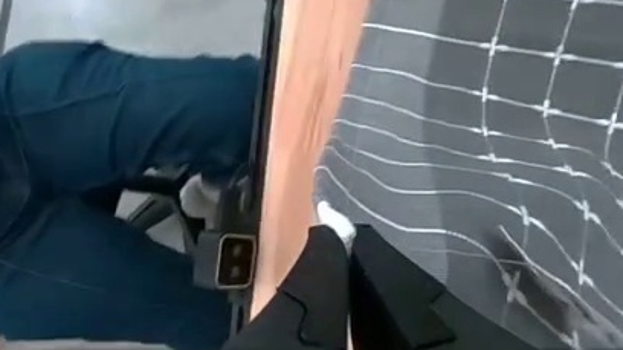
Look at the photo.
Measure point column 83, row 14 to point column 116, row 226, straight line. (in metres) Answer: Around 1.150 metres, point to point.
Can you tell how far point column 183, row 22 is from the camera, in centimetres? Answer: It's roughly 137.4 centimetres from the lens.
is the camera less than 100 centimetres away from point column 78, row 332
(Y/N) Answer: Y
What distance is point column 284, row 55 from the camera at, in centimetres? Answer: It's 44.8 centimetres away.
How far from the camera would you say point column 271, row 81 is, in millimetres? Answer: 456 millimetres from the camera.
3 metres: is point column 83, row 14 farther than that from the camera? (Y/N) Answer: N
